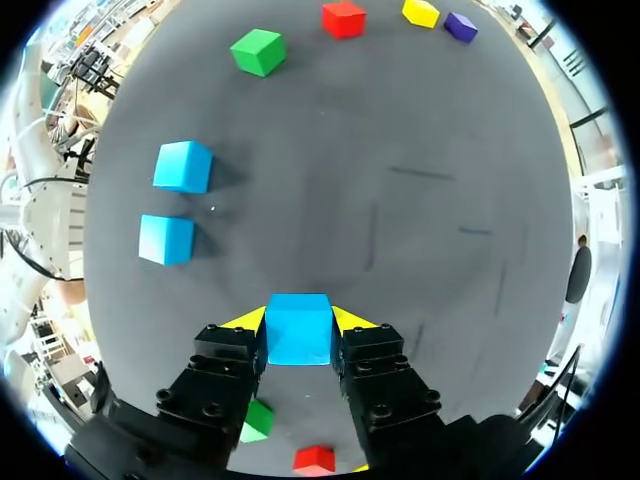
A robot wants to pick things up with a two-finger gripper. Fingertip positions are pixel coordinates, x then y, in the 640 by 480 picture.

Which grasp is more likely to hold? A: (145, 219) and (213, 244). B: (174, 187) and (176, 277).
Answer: A

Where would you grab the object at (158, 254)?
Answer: [[151, 203], [189, 288]]

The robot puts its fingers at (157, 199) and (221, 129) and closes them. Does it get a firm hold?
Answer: Yes

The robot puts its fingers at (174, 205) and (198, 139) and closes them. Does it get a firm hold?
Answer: Yes

